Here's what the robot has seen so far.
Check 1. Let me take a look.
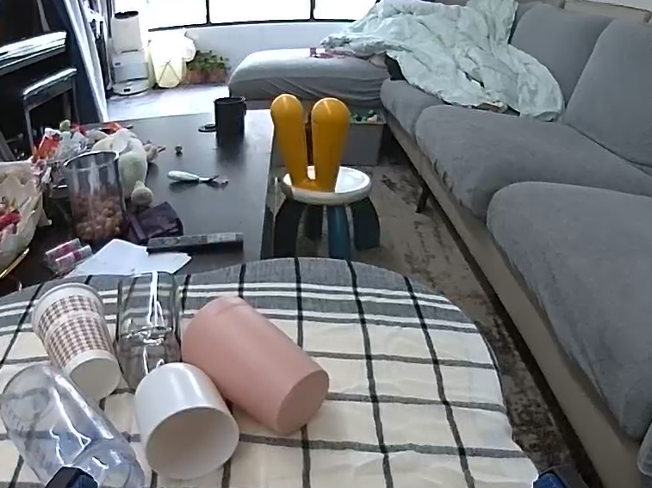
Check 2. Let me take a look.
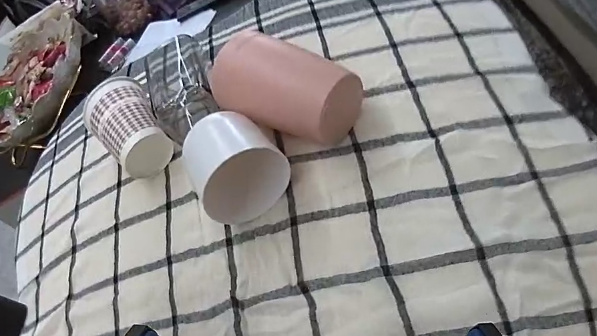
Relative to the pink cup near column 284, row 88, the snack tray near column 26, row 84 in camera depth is farther.
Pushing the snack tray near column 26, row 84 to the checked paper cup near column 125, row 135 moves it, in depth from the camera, closer
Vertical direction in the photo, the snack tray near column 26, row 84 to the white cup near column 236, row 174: down.
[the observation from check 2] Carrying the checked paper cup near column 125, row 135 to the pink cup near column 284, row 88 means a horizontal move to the right in the frame.
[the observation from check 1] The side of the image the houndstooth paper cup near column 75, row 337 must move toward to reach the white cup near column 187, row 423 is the right.
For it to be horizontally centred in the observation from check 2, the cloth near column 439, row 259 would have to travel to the left.
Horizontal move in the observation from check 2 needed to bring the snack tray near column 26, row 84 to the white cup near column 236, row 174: right.
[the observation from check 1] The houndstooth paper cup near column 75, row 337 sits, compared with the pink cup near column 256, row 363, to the left in the photo.
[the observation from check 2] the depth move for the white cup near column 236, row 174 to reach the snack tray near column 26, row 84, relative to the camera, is farther
